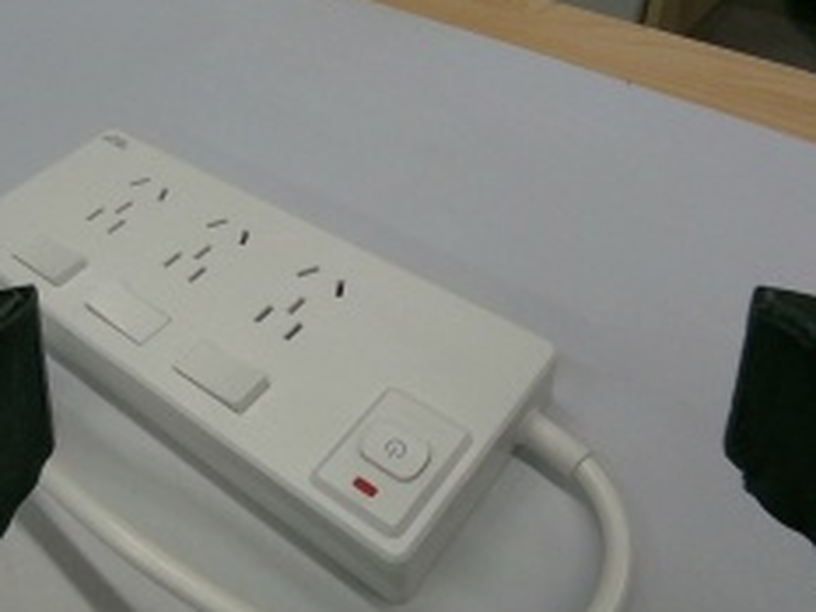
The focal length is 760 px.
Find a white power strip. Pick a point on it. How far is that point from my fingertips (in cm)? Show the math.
Where the fingertips would meet: pixel (377, 309), depth ≈ 11.2 cm
White power strip: pixel (337, 382), depth ≈ 22.4 cm
Ahead = object depth - fingertip depth = 22.4 - 11.2 = 11.2 cm
Right of the fingertips ≈ -0.3 cm
Down from the fingertips ≈ 2.8 cm
Distance = sqrt(ahead^2 + right^2 + down^2) = sqrt(11.2^2 + (-0.3)^2 + 2.8^2) = 11.5 cm
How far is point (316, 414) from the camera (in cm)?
21.7
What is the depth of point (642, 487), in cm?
21.9
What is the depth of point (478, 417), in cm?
21.2
